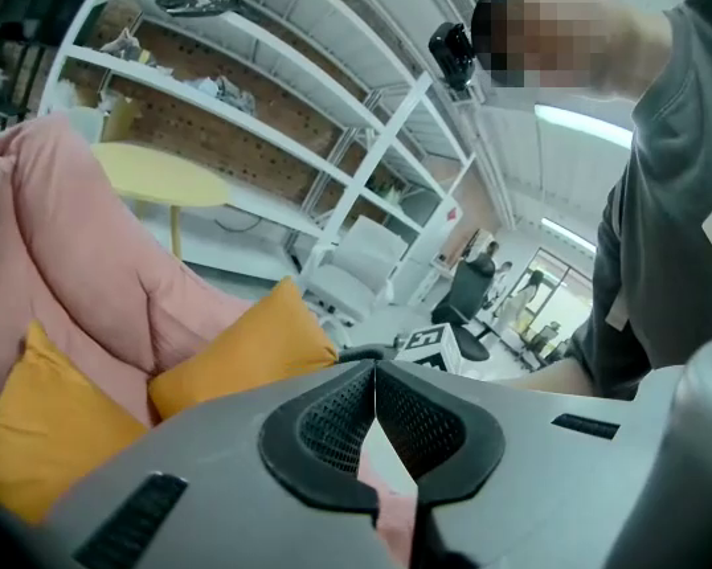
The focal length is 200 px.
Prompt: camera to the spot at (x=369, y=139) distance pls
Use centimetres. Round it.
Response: About 127 centimetres

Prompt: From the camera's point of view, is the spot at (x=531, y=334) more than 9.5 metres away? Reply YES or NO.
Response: NO

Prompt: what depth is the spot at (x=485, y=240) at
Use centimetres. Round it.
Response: About 376 centimetres

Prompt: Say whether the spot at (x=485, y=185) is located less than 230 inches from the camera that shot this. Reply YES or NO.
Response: YES

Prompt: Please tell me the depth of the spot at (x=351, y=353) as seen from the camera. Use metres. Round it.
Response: About 0.33 metres

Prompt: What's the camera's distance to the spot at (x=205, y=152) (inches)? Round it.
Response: About 46 inches

